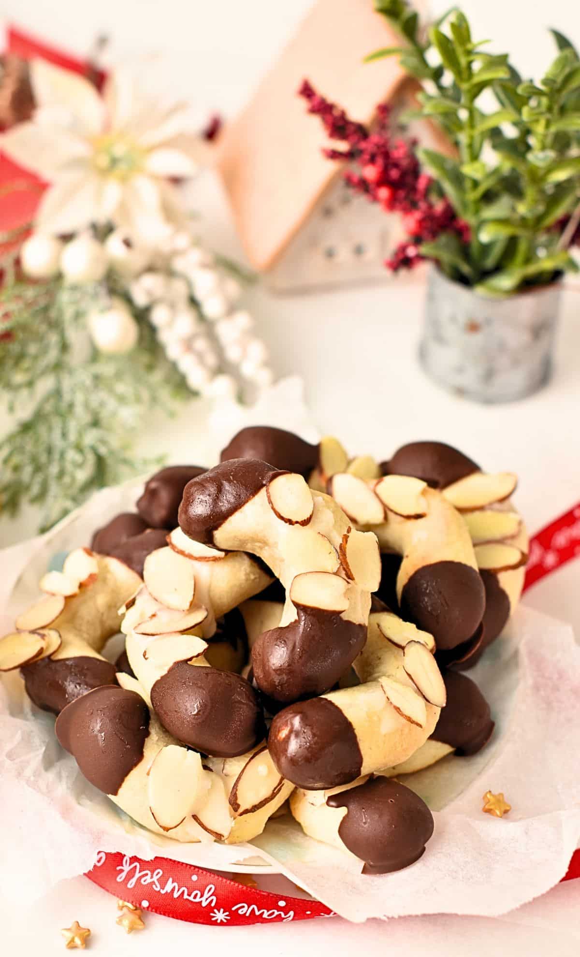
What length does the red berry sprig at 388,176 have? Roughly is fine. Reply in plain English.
Lengthwise, the red berry sprig at 388,176 comes in at around 3 in.

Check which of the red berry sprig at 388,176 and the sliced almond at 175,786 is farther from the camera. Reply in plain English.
Of the red berry sprig at 388,176 and the sliced almond at 175,786, the one sitting further away is the red berry sprig.

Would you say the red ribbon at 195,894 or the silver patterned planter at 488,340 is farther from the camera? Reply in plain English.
Comparing the red ribbon at 195,894 with the silver patterned planter at 488,340, the object at greater depth is the silver patterned planter.

